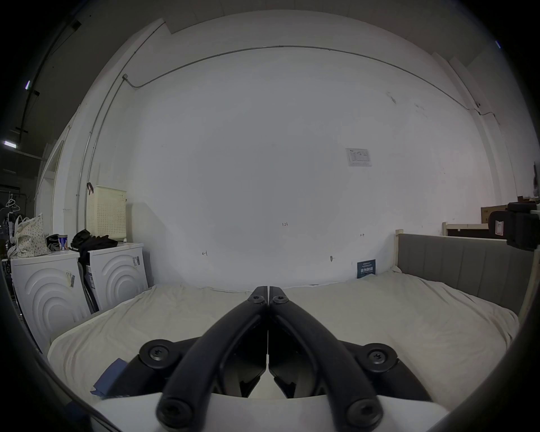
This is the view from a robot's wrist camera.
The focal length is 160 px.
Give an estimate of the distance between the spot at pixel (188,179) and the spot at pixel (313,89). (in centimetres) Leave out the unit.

145.5

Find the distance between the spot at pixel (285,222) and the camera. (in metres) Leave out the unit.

1.170

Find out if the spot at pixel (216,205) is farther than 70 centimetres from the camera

Yes.

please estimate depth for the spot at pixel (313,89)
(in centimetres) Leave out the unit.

120.2

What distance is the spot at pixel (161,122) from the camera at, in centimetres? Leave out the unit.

128.2

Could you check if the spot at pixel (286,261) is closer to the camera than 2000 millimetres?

Yes.

